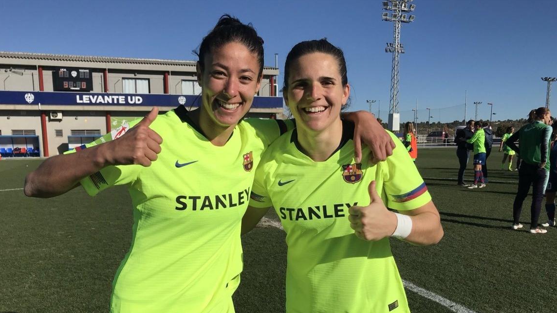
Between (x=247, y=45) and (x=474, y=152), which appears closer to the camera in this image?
(x=247, y=45)

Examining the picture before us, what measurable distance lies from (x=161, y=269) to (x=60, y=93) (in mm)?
30508

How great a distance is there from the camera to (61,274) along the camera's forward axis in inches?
169

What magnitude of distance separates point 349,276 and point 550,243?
5398mm

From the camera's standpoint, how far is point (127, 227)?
6322mm

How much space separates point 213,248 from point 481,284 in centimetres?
352

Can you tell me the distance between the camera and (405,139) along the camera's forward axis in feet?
34.9

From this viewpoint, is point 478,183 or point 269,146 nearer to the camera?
point 269,146

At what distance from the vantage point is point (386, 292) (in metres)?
1.76

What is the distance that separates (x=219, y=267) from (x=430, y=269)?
342cm

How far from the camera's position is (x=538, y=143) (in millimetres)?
6032

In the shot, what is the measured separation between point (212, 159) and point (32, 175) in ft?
2.56

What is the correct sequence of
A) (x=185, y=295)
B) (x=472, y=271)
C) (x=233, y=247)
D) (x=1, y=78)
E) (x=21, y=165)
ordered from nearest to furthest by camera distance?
(x=185, y=295), (x=233, y=247), (x=472, y=271), (x=21, y=165), (x=1, y=78)

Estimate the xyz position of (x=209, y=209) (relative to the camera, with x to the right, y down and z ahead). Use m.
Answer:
(-0.34, 0.26, 1.72)

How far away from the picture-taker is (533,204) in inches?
236

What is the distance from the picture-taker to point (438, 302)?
11.6 ft

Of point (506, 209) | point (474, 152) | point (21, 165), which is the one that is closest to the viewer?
point (506, 209)

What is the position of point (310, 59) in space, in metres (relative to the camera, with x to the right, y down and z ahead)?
(0.16, -0.50, 1.80)

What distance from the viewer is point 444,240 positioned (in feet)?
18.2

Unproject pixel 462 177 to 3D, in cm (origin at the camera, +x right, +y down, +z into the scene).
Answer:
(597, 67, 1157)

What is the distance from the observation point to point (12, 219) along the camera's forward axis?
22.8ft

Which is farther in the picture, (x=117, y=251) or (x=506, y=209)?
(x=506, y=209)

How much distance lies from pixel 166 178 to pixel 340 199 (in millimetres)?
843
